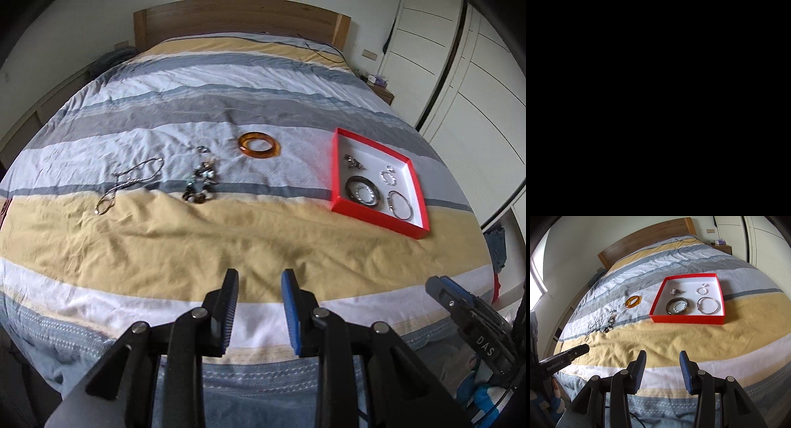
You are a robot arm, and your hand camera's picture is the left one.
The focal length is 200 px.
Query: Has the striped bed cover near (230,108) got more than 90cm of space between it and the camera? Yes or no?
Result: no
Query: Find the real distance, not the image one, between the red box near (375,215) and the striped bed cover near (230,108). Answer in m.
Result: 0.403m
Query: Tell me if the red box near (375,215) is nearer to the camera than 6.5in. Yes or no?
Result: no
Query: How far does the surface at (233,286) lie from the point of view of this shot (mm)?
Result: 101mm
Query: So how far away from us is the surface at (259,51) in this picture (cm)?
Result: 96.2cm
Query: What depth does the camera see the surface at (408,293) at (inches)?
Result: 9.1in
